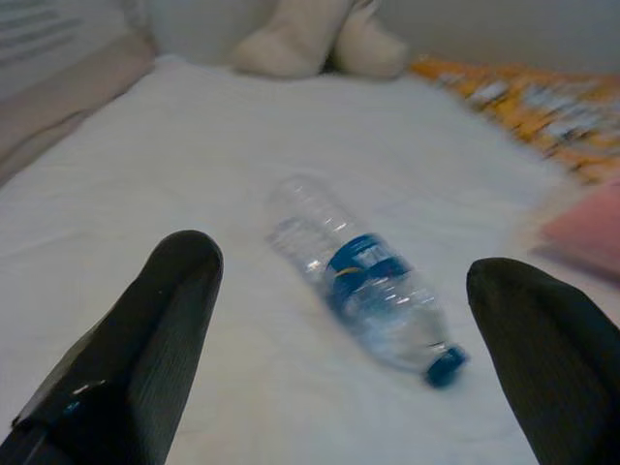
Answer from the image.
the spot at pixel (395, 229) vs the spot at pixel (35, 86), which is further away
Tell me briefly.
The spot at pixel (35, 86) is further.
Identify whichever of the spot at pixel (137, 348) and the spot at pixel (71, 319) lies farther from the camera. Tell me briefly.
The spot at pixel (71, 319), it's more distant.
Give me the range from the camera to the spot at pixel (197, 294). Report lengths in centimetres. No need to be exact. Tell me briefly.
Roughly 8 centimeters from the viewpoint.
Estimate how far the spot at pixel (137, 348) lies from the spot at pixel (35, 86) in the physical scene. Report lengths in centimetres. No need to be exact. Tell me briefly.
Around 69 centimeters.
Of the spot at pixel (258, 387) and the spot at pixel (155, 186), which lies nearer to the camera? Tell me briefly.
The spot at pixel (258, 387) is closest.
